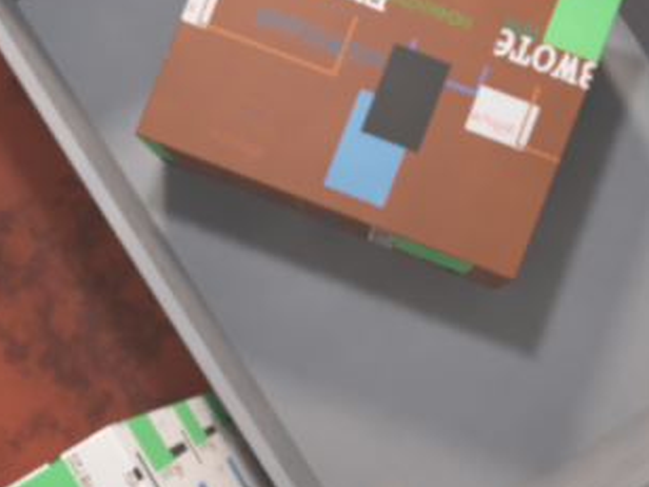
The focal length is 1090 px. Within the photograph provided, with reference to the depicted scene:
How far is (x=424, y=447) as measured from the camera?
0.604m

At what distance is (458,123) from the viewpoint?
1.766ft

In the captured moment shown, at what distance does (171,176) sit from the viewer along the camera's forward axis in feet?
2.041

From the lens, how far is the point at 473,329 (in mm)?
609

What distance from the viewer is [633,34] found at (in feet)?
2.039

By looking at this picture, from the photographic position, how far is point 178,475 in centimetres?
36.9

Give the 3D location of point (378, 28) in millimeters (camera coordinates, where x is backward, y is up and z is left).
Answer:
(-544, 107, -27)

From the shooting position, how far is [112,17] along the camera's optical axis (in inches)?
24.86

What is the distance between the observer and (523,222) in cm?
53.3
